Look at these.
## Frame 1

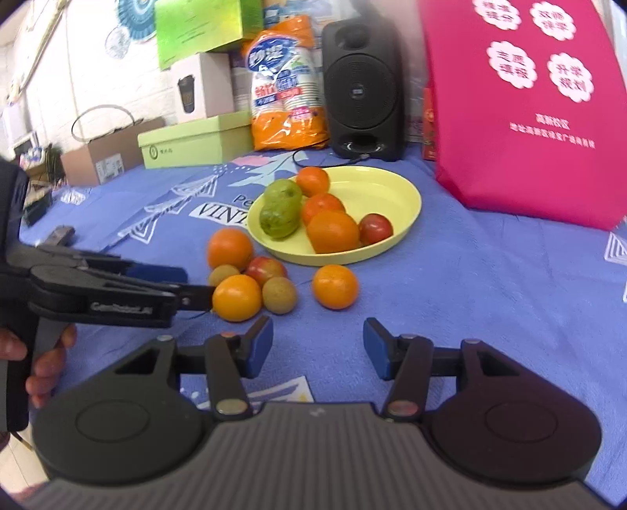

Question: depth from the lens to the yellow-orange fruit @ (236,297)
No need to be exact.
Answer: 0.19 m

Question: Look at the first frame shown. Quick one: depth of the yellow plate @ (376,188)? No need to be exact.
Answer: 0.35 m

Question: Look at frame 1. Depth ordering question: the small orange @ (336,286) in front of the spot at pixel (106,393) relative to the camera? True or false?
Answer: False

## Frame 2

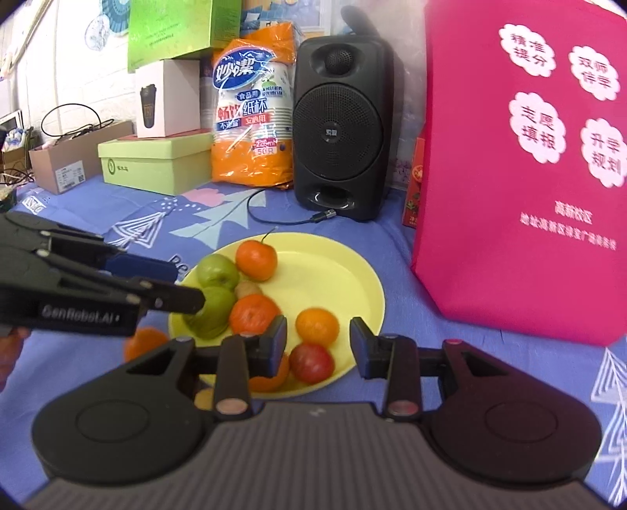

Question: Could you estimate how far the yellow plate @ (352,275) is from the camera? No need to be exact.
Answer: 0.28 m

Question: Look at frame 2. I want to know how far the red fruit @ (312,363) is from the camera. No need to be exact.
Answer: 0.18 m

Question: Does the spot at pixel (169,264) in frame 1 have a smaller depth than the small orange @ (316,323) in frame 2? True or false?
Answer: False

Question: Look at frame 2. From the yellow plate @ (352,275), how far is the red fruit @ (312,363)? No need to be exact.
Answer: 0.12 m

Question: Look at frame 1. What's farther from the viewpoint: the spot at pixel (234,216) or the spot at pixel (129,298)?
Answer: The spot at pixel (234,216)

